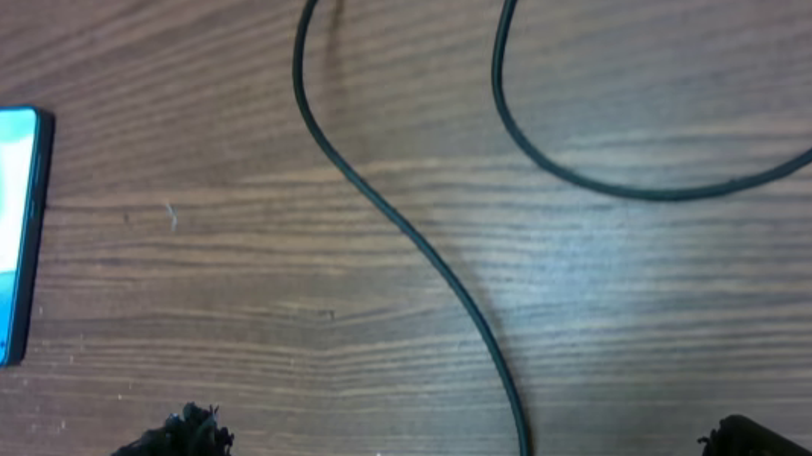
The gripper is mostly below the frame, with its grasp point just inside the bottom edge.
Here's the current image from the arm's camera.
Query: the depth at the phone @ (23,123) (cm)? Answer in a sentence.
Result: The z-distance from the camera to the phone is 29.8 centimetres.
Query: Say whether the arm needs to shift left or right to align with the phone. Answer in a sentence.
Result: To grasp the phone, the jaws have to slide left.
